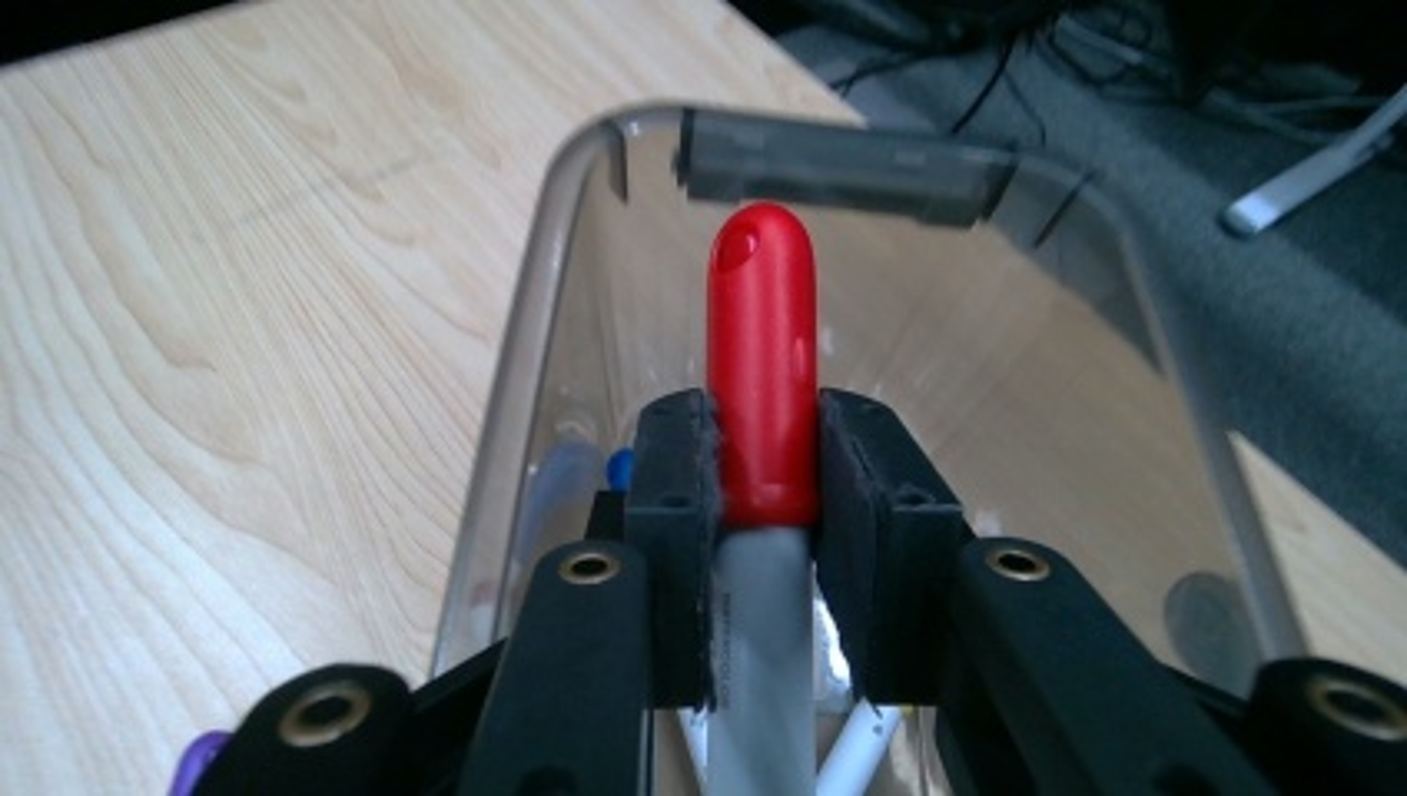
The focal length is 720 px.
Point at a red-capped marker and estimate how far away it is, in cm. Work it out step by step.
Position in the image: (764, 263)
Edges: (708, 367), (814, 365)
Size in pixels = √((814 - 708)² + (367 - 365)²) = 106 px
Real size ≈ 1.5 cm
Distance = focal length · real size / size in pixels = 720 · 1.5 / 106 = 10.2 cm
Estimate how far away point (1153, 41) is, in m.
1.566
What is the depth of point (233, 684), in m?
0.233
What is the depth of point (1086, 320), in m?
0.204
